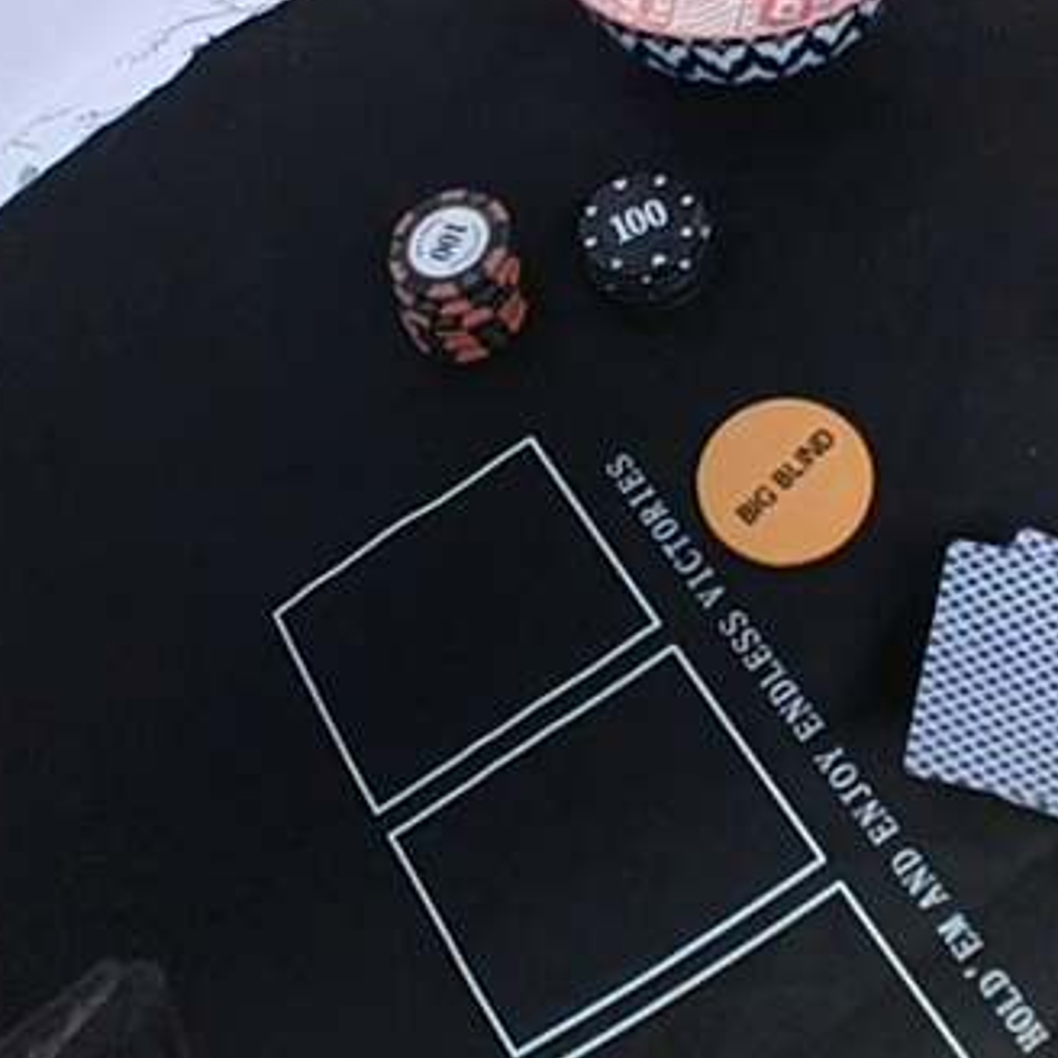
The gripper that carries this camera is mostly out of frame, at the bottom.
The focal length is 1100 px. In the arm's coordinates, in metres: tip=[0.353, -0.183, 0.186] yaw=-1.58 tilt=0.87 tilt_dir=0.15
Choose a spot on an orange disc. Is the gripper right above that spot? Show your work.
Orange disc: at (785, 482)
Where the gripper would land: (749, 966)
Offset right in the picture ≈ 0.014 m
Offset up in the picture ≈ 0.129 m
Picture right, in the arm's axes = (cos(yaw), sin(yaw)) = (cos(-1.58), sin(-1.58)) = (-0.009, -1.000)
Picture up, in the arm's axes = (-sin(yaw), cos(yaw)) = (1.000, -0.009)
Move = offset right * picture right + offset up * picture up = 0.014 * (-0.009, -1.000) + 0.129 * (1.000, -0.009) = (0.129, -0.015) m
Target = tip + move = (0.353, -0.183) + (0.129, -0.015) = (0.482, -0.198) m
Length of the move = sqrt(0.129^2 + (-0.015)^2) = 0.130 m
Lined up (within 0.02 m)? 0.130 >= 0.02, so no
